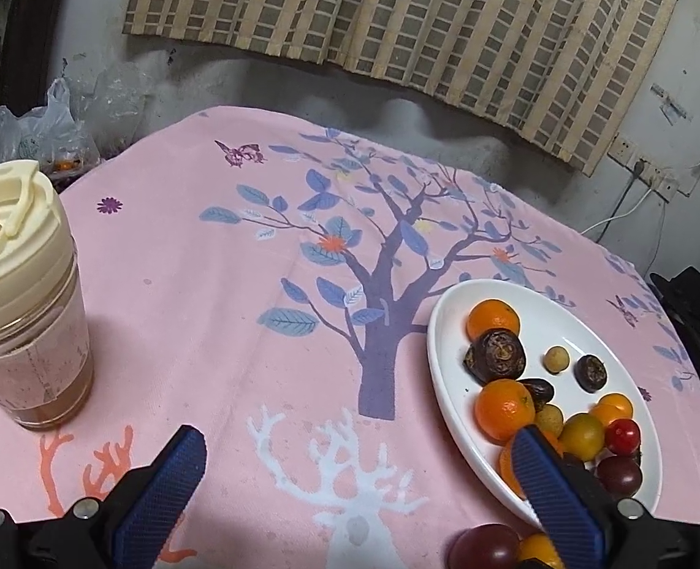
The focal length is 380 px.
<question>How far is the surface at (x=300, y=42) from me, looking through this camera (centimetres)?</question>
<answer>72.4</answer>
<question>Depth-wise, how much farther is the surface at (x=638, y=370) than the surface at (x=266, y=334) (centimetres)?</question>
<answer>12.0</answer>
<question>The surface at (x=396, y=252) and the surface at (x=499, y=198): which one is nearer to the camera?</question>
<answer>surface at (x=396, y=252)</answer>
